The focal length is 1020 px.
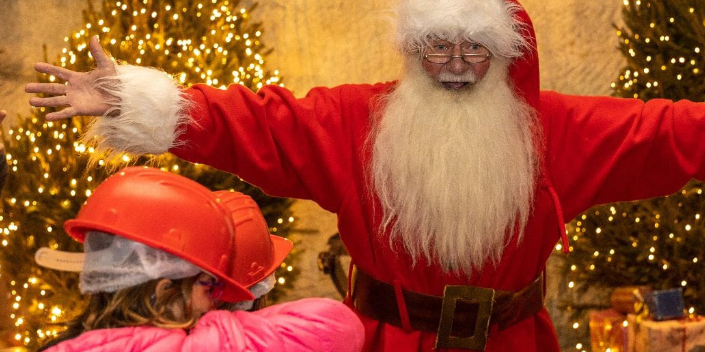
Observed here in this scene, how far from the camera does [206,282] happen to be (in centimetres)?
209

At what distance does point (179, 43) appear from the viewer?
16.7ft

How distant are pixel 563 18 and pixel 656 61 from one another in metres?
1.30

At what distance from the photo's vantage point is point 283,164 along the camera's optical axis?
10.1 ft

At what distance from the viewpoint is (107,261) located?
6.55 ft

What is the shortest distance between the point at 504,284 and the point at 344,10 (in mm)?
3618

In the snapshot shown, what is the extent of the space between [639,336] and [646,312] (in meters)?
0.13

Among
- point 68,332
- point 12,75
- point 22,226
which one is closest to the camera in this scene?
point 68,332

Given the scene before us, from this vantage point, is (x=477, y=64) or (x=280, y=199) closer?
(x=477, y=64)

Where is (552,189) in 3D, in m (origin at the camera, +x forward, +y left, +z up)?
(3.03, -0.60, -0.04)

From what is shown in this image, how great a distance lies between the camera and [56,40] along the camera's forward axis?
6.52m

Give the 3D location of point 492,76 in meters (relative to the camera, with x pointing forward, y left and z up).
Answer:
(3.17, -0.44, 0.31)

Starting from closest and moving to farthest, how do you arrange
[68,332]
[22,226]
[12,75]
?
[68,332] → [22,226] → [12,75]

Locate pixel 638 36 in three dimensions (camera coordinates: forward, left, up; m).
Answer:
(5.07, -1.45, 0.71)

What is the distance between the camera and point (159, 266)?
1993mm

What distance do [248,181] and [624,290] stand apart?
105 inches

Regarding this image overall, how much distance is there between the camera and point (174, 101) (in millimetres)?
2890

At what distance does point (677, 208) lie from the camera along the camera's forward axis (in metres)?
4.92

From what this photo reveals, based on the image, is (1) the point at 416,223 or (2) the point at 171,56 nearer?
(1) the point at 416,223

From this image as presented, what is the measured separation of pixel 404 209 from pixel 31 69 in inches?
166

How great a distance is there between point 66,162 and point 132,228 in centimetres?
310

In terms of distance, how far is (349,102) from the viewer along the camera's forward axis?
319cm

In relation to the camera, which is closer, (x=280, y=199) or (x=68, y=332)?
(x=68, y=332)
